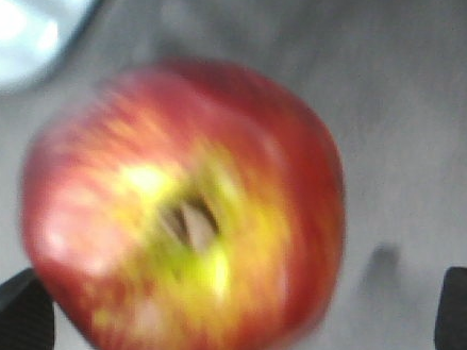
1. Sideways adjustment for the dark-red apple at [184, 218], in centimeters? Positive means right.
-1.2
